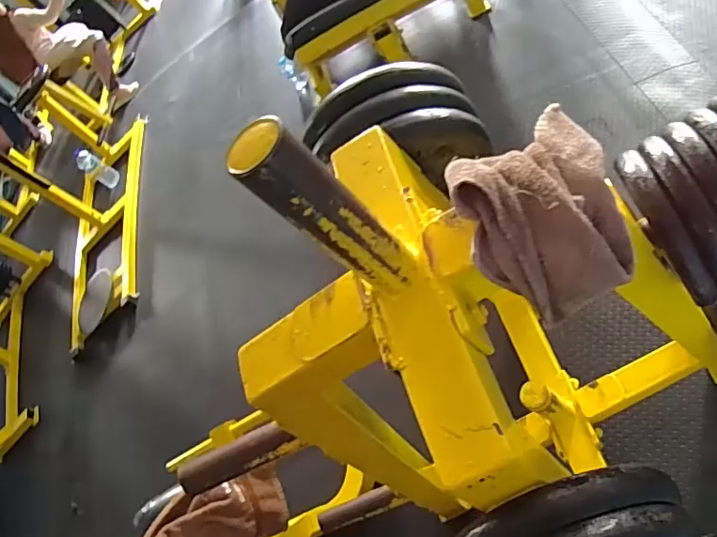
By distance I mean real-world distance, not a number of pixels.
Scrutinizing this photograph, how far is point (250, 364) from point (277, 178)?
0.848 ft

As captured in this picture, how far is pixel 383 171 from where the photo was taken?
575mm

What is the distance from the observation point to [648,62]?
1.607 m

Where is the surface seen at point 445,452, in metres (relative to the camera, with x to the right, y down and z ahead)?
(0.063, 0.139, 0.423)

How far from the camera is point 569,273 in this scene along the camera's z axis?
44.0 centimetres

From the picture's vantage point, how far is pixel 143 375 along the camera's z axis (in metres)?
2.395

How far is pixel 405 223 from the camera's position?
529 millimetres

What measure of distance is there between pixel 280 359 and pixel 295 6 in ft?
5.317

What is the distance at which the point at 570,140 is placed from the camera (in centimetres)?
47.0

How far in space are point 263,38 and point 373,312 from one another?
2544 mm

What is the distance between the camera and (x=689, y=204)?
0.475m

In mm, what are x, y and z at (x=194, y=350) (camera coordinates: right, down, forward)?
(-697, 303, 2335)

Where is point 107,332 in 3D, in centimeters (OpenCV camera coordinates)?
(-118.2, 22.9, 248.9)

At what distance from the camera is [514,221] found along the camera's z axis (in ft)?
1.451

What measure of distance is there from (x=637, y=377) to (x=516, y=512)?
26.60 inches

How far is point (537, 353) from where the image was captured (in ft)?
3.667
